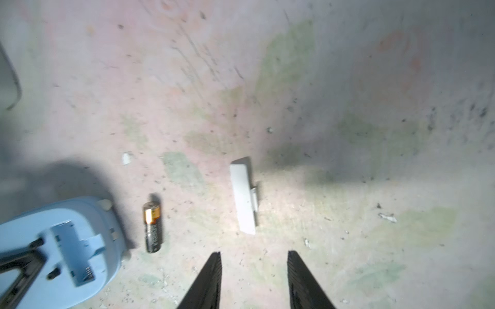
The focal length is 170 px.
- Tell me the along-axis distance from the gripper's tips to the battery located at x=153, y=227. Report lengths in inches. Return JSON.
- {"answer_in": 2.4}
